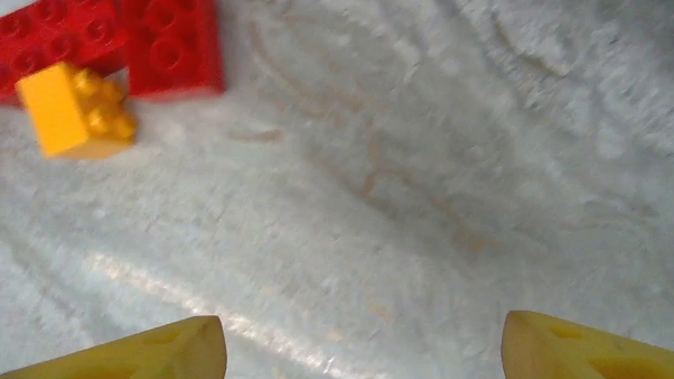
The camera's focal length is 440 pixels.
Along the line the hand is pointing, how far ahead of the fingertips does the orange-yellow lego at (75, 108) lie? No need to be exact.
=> 9 cm
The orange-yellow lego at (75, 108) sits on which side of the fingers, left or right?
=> left
